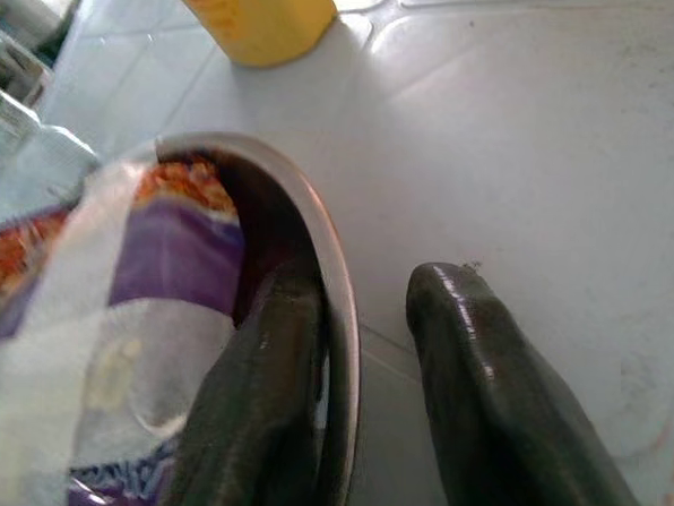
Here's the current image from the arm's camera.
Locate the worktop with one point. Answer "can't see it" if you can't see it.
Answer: <558, 135>
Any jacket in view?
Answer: No.
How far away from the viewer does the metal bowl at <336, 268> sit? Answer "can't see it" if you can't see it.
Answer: 91 millimeters.
